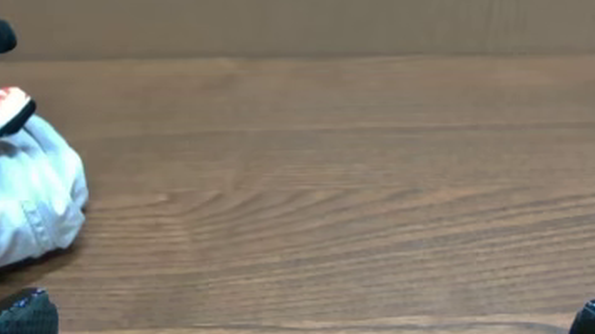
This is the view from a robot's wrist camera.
Query: What is the distance between the camera and the point at 226,191?
A. 406 millimeters
B. 244 millimeters
Result: A
Query: Between the point at 477,259 and the point at 226,191, what's the distance?
A. 92 millimeters
B. 182 millimeters
C. 713 millimeters
D. 360 millimeters
Result: B
Query: Which of these two is further from the camera: the point at 510,263, the point at 438,124?
A. the point at 510,263
B. the point at 438,124
Result: B
Query: Who's farther from the camera here, the point at 448,217 or the point at 66,314?
A. the point at 448,217
B. the point at 66,314
Result: A
Query: From the camera, how far is the point at 259,142?
A. 461 millimeters
B. 229 millimeters
Result: A
Query: What is the distance between the point at 438,124 and the point at 510,263, measured point to point?
A. 320 millimeters
B. 174 millimeters
Result: B
Query: distance camera the point at 477,259
A. 547 millimeters
B. 342 millimeters
Result: B
